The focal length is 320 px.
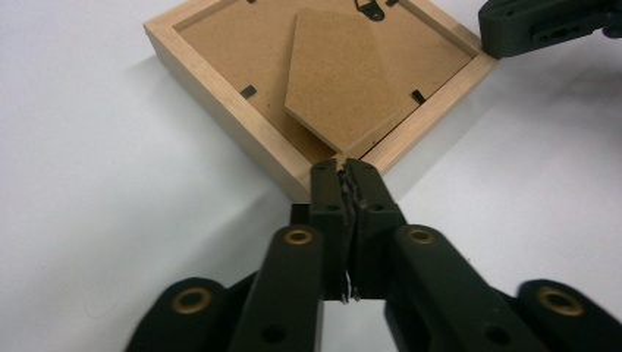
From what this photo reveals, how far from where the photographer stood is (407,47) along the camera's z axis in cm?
15.5

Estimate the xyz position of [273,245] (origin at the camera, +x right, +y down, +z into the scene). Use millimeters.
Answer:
(-8, 15, 69)

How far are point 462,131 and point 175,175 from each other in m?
0.148

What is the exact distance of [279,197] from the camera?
0.148 metres

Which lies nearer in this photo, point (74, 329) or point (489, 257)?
point (74, 329)

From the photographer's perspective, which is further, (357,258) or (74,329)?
(74,329)

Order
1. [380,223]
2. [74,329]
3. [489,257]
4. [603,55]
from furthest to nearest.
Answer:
[603,55], [489,257], [74,329], [380,223]

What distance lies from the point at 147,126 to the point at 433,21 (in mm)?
152

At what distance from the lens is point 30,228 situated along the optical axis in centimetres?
13.3

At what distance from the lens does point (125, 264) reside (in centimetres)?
13.1

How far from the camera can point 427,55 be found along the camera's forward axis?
154mm

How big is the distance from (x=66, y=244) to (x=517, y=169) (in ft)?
0.701

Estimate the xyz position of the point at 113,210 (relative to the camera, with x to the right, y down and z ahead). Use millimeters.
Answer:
(-87, 15, 139)

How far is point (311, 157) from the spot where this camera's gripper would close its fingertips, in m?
0.019

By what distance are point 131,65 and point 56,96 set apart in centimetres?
3.9

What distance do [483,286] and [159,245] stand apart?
0.124m

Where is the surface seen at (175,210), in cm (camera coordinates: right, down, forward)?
(-6.0, 1.5, 14.1)

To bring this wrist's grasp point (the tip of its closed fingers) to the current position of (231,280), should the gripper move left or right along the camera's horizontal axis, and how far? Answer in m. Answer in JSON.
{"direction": "left", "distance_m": 0.043}

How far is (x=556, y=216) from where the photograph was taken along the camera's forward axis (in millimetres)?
155

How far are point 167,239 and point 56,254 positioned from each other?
0.145ft

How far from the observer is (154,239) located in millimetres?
136

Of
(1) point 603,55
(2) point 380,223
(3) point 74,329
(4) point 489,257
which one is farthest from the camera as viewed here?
(1) point 603,55

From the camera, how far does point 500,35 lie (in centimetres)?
13.6

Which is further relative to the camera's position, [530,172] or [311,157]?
[530,172]

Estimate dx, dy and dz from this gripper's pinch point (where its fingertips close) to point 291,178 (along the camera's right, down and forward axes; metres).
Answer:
(-0.017, -0.007, 0.007)

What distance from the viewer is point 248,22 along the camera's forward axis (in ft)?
0.500

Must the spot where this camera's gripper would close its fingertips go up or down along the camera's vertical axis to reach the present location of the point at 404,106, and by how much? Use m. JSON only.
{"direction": "up", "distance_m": 0.038}
